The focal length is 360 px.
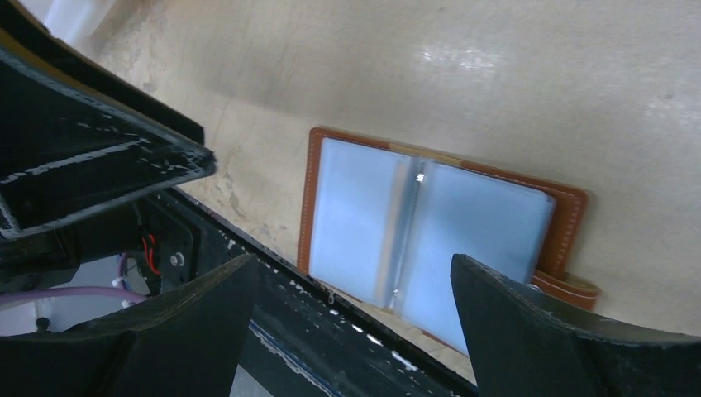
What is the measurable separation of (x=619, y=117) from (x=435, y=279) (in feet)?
0.368

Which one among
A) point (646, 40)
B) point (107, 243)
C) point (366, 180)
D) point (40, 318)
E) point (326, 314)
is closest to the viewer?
point (646, 40)

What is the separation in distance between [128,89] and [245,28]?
10.5 centimetres

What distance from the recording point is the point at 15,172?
0.131 m

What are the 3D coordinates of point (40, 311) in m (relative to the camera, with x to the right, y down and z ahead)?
(-0.544, 0.185, 0.608)

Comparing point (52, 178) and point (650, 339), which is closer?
point (650, 339)

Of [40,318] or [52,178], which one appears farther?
[40,318]

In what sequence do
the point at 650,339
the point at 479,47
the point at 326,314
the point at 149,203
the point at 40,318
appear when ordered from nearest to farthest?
the point at 650,339
the point at 479,47
the point at 326,314
the point at 149,203
the point at 40,318

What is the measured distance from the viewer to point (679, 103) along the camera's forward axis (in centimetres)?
13.7

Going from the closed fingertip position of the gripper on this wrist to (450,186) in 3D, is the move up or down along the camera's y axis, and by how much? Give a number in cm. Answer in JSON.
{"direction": "up", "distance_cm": 3.5}

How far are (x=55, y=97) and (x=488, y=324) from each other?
0.564 feet

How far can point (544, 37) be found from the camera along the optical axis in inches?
6.18

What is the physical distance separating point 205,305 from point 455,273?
9.6 cm

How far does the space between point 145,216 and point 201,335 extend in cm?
30.6

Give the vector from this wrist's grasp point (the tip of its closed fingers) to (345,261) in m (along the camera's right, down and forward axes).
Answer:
(-0.005, 0.011, 0.081)

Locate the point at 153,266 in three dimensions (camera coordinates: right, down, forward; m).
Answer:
(-0.208, 0.064, 0.364)

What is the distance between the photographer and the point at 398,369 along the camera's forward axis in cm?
23.0

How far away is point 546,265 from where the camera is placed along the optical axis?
0.544 ft

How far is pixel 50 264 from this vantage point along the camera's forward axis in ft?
0.911

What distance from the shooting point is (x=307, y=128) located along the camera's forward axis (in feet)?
0.781

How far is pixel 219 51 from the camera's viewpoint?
0.888 ft

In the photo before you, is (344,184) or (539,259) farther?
(344,184)

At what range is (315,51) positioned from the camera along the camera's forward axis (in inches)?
8.80

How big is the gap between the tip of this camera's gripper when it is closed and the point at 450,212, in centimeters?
6.4

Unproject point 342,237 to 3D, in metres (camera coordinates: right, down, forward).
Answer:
(-0.009, 0.022, 0.227)

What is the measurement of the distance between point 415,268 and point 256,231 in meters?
0.141

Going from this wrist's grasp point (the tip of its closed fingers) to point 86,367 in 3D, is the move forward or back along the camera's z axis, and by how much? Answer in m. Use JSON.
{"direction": "back", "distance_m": 0.093}
